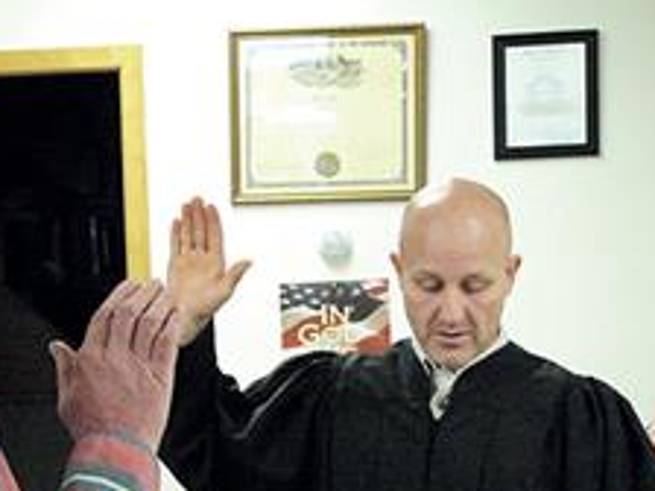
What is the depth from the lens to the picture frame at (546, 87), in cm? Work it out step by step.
Edge pixels: (547, 31), (547, 158)
Physical span parallel to the image plane ≈ 32.6 cm
Span in the image = 158 - 31 = 127 px
Focal length ≈ 1460 px
Distance from the camera = focal length * physical span / span in the image = 1460 * 32.6 / 127 = 374.8 cm
